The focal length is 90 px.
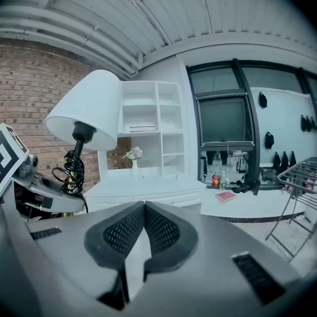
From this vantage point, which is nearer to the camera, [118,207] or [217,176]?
[118,207]

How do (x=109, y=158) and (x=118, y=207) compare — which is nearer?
(x=118, y=207)

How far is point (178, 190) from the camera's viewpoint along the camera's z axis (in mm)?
720

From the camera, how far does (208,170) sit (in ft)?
4.983

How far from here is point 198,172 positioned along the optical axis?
145.1 centimetres

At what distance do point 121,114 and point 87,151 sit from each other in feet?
2.027

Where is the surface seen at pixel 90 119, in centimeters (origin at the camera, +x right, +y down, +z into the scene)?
(-10.4, -6.1, 11.4)

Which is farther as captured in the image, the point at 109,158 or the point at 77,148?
the point at 109,158

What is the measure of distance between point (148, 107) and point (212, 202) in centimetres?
138.2

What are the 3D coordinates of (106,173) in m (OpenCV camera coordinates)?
(-0.649, 0.196, 1.063)

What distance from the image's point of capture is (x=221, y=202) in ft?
3.353

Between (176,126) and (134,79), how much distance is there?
4.262 feet

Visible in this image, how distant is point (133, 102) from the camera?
3.663 ft

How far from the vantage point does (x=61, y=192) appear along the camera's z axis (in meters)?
0.111

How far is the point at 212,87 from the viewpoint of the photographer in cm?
128.0

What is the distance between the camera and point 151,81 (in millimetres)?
909

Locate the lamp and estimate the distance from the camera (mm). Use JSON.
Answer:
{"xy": [86, 111], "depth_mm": 109}

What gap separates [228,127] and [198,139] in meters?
0.532
